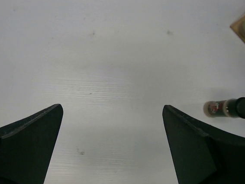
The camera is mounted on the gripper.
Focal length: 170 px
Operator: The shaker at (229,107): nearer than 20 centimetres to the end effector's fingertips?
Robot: No.
